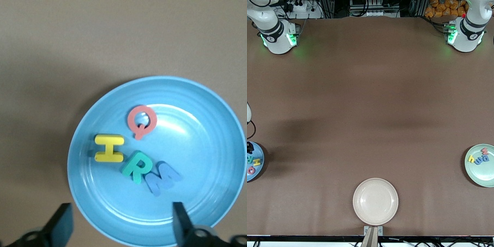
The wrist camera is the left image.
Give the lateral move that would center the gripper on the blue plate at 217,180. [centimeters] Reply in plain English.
The side offset from the fingertips to the blue plate at 217,180 works out to 10.8 cm to the right.
